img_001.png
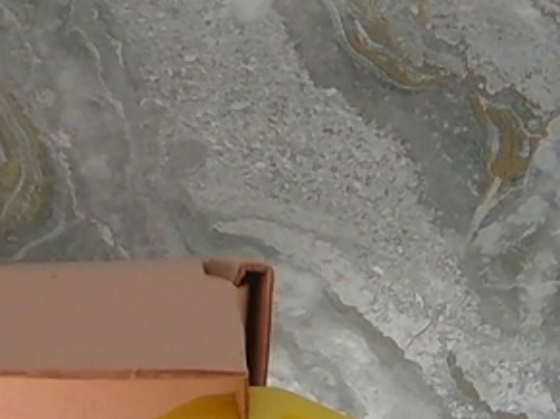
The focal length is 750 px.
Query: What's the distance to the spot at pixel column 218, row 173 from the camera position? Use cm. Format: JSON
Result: {"answer_cm": 23.8}
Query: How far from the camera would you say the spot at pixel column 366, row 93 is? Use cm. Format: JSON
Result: {"answer_cm": 24.3}
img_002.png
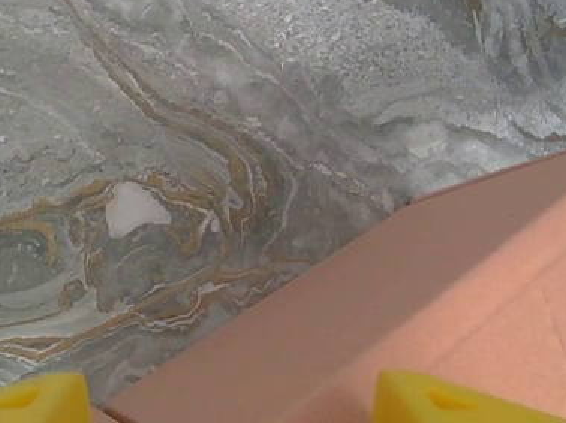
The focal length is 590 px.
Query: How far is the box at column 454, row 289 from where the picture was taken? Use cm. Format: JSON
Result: {"answer_cm": 11.9}
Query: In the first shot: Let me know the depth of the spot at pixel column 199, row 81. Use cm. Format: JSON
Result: {"answer_cm": 24.1}
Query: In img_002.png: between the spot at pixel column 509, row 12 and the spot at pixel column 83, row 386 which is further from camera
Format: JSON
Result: {"answer": "spot at pixel column 509, row 12"}
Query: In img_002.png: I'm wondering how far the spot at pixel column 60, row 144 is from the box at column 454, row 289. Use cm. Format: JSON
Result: {"answer_cm": 12.9}
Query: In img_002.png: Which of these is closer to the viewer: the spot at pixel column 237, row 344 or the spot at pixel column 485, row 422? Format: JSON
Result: {"answer": "spot at pixel column 485, row 422"}
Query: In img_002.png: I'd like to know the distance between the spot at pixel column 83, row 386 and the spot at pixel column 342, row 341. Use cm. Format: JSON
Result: {"answer_cm": 5.2}
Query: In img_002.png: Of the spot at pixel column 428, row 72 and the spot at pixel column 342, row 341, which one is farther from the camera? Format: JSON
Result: {"answer": "spot at pixel column 428, row 72"}
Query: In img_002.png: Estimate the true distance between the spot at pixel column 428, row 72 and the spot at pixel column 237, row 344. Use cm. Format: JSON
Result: {"answer_cm": 16.5}
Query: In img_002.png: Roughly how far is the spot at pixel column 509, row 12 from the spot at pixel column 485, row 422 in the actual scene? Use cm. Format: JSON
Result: {"answer_cm": 27.2}
